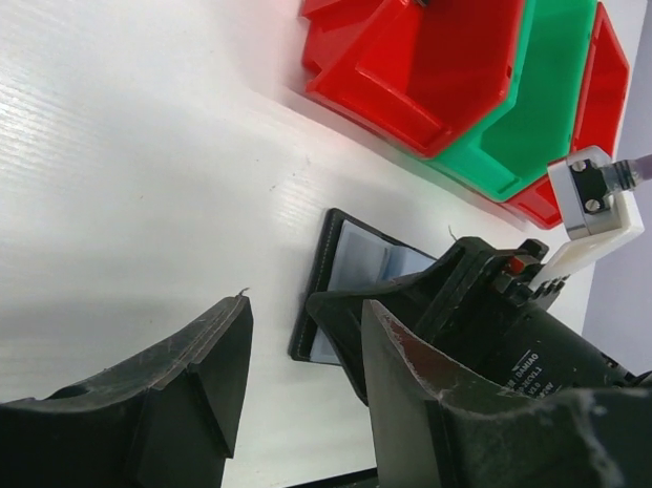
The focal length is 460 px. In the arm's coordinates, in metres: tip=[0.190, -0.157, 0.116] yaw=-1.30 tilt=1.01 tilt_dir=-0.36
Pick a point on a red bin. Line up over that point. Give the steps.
Red bin: at (409, 62)
Where the gripper would land: (164, 268)
Error right in the image ≈ 0.181 m
Error up in the image ≈ 0.130 m
Image right, in the arm's axes = (cos(yaw), sin(yaw)) = (cos(-1.30), sin(-1.30)) = (0.267, -0.964)
Image up, in the arm's axes = (-sin(yaw), cos(yaw)) = (0.964, 0.267)
Move = error right × image right + error up × image up = 0.181 × (0.267, -0.964) + 0.130 × (0.964, 0.267) = (0.174, -0.140) m
New position = tip + move = (0.190, -0.157) + (0.174, -0.140) = (0.364, -0.297) m
Length of the move = √(0.174² + (-0.140)²) = 0.223 m
Lined up before moving (within 0.02 m)? 0.223 ≥ 0.02, so no
